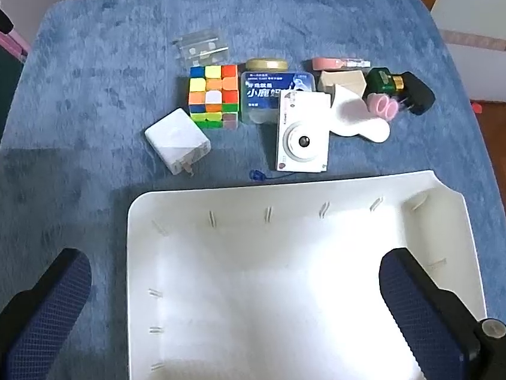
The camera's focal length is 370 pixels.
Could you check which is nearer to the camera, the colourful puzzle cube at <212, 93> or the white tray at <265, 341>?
the white tray

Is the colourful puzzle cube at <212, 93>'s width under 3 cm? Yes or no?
no

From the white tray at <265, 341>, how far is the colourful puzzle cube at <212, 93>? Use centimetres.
about 25.5 cm

